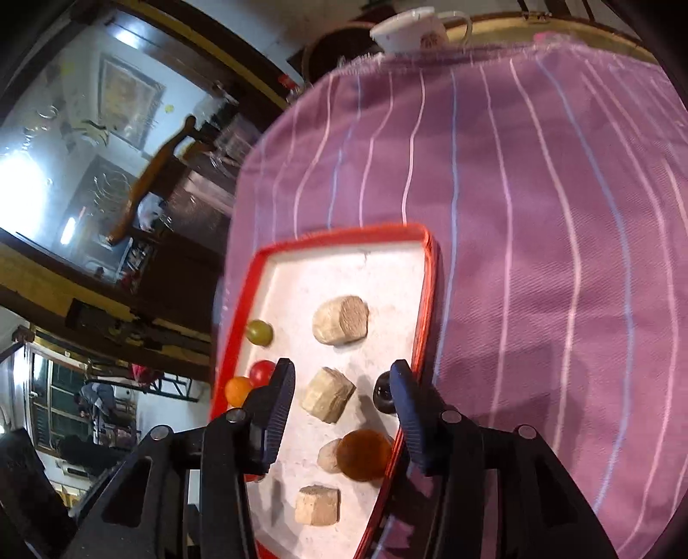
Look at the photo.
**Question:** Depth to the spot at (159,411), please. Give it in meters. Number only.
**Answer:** 2.357

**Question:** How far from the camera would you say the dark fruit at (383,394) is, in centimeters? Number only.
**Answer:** 15.6

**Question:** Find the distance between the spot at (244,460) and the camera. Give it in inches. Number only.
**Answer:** 2.3

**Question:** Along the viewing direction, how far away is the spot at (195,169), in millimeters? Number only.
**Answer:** 577

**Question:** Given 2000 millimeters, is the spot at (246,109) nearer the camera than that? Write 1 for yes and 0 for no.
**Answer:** 1

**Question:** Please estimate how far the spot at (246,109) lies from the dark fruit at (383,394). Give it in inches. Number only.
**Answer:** 58.7

